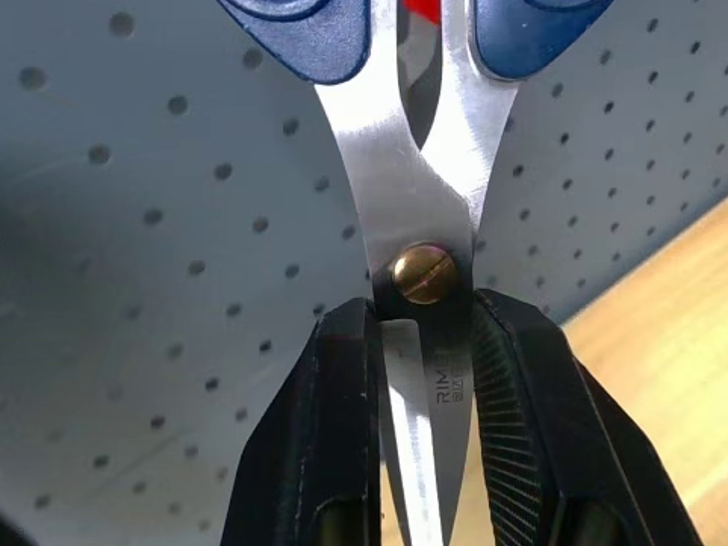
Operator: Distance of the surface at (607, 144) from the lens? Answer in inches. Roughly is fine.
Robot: approximately 11 inches
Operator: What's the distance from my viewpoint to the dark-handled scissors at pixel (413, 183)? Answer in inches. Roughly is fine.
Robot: approximately 3 inches
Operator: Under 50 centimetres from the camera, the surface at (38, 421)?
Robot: yep
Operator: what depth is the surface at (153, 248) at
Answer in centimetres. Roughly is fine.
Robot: approximately 19 centimetres
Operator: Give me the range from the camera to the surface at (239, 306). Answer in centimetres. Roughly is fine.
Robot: approximately 22 centimetres
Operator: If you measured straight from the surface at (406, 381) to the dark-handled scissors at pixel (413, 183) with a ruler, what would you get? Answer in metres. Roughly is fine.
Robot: approximately 0.03 metres
